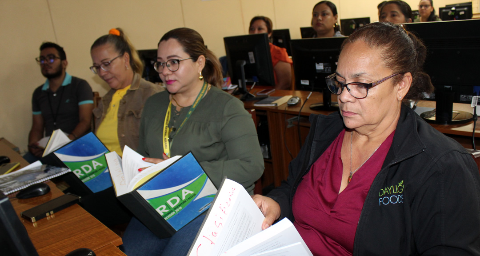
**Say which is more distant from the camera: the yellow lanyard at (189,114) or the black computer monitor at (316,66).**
the black computer monitor

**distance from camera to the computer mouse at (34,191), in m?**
approximately 1.619 m

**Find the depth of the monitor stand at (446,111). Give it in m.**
approximately 1.825 m

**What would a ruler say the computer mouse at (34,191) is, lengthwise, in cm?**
approximately 11.6 cm

